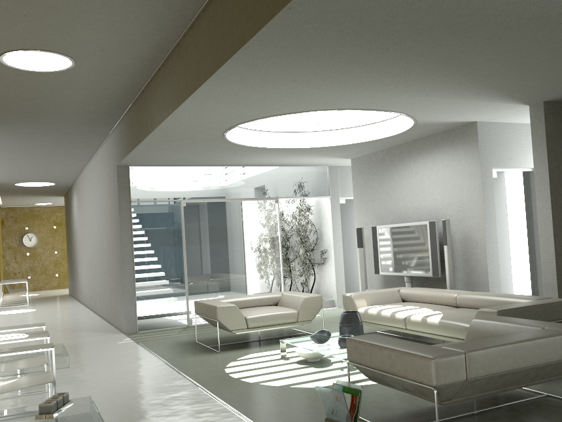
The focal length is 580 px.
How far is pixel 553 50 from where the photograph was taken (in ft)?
15.2

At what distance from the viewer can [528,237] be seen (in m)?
7.88

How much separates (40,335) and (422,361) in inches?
123

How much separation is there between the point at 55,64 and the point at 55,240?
1816 cm

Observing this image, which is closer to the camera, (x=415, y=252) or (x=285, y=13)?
(x=285, y=13)

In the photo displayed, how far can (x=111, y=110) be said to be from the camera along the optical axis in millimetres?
8251

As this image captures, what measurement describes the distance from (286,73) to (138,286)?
5671 mm

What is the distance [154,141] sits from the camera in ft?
24.8

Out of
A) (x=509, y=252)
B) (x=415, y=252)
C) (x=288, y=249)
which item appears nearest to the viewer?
(x=509, y=252)

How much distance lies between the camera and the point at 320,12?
3598mm

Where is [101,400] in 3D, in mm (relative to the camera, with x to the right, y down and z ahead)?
(-1594, 1686, 5176)

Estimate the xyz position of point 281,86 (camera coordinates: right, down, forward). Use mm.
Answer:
(7, -1117, 5254)

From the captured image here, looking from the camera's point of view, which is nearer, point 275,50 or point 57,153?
point 275,50

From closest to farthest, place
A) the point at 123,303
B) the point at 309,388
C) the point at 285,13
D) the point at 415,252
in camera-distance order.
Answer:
the point at 285,13 → the point at 309,388 → the point at 415,252 → the point at 123,303

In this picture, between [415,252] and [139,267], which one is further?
[139,267]

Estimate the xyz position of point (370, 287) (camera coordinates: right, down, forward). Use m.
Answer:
(1.53, 1.30, 9.84)

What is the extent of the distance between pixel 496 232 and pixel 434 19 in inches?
170

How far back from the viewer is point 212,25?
473 centimetres

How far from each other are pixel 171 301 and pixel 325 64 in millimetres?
6060

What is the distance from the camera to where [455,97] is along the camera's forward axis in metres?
6.04

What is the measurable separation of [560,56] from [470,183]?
294 centimetres

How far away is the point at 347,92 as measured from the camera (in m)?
5.58

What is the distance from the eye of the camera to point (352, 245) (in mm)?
11363
